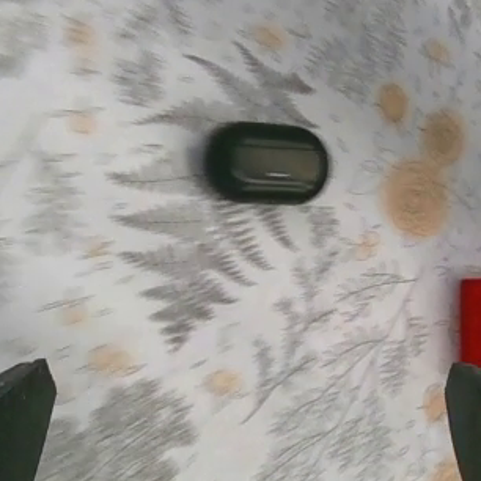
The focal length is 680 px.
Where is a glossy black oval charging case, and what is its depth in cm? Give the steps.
Location: (268, 161)
Endpoints: (205, 163), (327, 163)
Span in pixels = 327 − 205 = 122 px
Physical span ≈ 6.2 cm
Depth = focal length × physical span ÷ span in pixels = 680 × 6.2 ÷ 122 = 34.6 cm
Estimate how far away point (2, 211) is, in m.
0.299
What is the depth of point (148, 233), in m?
0.325
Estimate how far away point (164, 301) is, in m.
0.328
